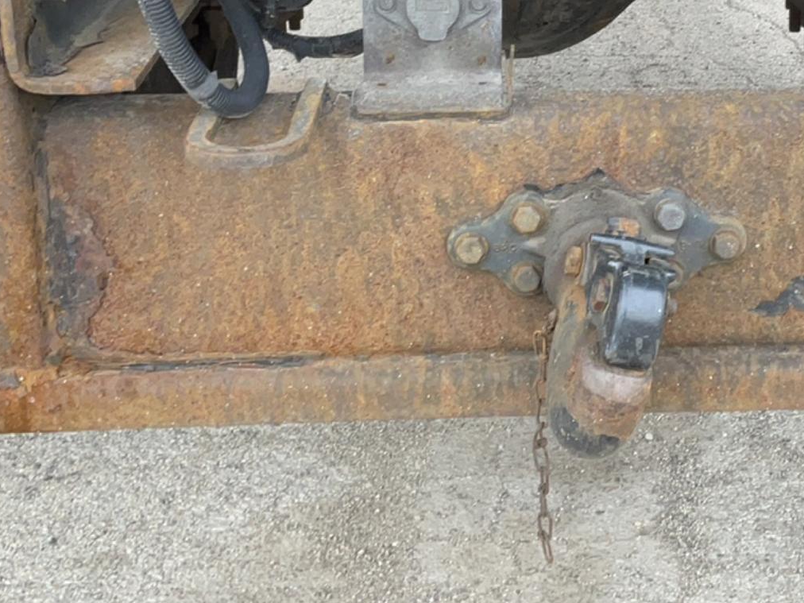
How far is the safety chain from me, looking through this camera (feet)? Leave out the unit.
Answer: 4.6
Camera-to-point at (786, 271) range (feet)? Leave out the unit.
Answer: 4.7
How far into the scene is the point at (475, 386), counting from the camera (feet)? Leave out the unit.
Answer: 4.6
